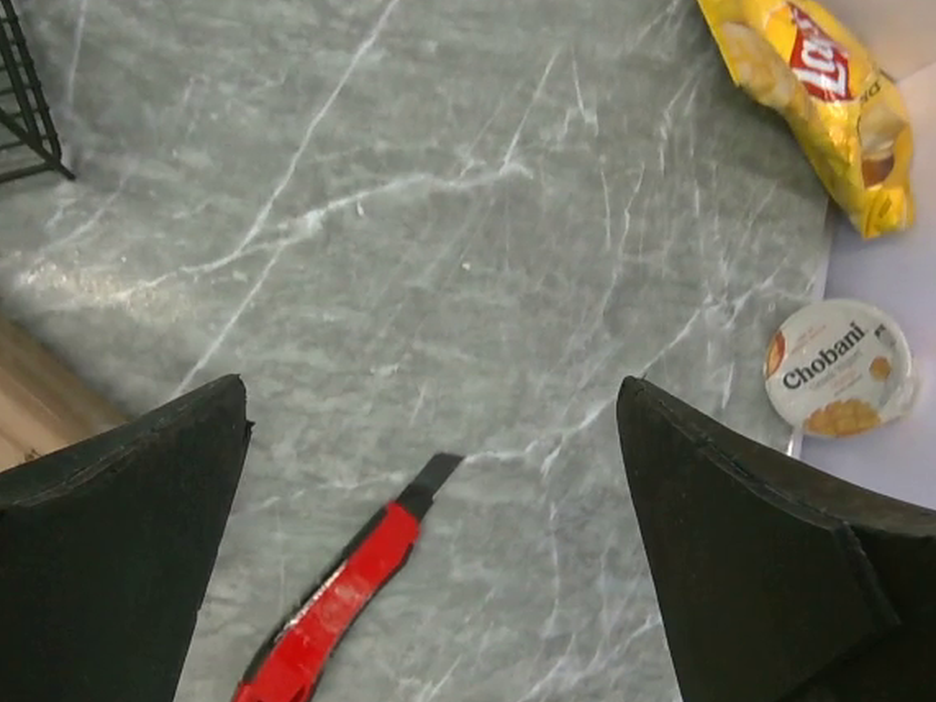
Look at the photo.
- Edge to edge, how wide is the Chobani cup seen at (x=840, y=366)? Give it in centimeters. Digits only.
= 9.2
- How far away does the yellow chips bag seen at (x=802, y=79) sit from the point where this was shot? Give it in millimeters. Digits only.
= 417
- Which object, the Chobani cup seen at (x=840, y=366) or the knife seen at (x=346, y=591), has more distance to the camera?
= Chobani cup
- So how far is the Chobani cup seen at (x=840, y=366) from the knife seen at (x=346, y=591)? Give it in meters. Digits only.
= 0.349
